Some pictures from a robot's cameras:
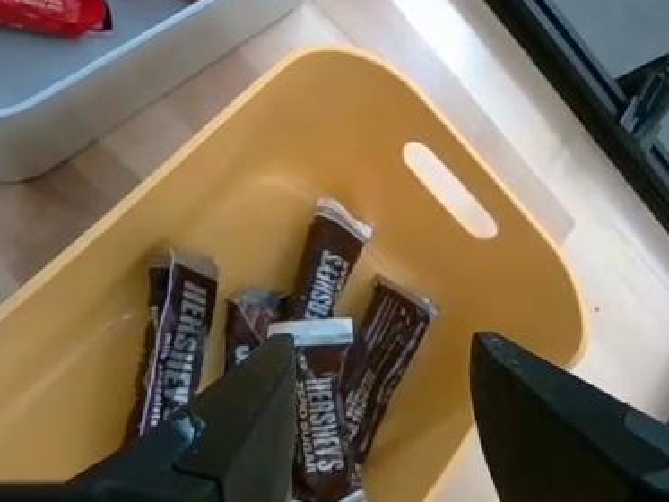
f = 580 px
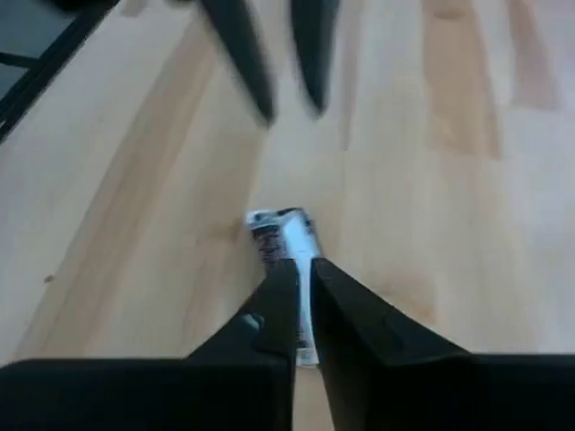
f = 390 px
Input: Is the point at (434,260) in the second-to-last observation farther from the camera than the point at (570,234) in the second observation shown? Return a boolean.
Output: true
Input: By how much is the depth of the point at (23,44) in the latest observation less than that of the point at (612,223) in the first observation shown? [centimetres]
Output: 7.7
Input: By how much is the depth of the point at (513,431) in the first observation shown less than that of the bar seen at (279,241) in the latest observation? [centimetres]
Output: 7.9
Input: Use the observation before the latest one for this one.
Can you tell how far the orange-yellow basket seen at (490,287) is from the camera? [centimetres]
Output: 22.9
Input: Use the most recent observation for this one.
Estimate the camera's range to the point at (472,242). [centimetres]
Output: 18.8
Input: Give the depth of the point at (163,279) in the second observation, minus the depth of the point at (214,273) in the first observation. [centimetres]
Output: -6.0
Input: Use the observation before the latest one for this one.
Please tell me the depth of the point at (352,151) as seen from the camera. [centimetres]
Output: 22.9
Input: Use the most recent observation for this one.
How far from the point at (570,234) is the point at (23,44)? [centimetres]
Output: 34.8
